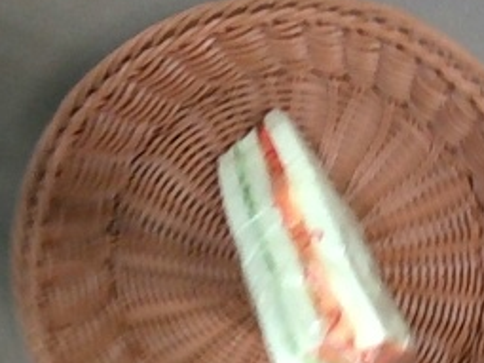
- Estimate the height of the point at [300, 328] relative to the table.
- ~0.12 m
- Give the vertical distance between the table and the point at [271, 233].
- ~0.09 m
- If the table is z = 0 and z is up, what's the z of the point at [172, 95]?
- ~0.02 m
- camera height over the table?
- ~0.42 m
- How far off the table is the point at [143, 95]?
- ~0.03 m
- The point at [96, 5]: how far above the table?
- ~0.00 m
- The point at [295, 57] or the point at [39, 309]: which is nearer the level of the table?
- the point at [295, 57]
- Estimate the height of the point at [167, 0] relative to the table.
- ~0.00 m
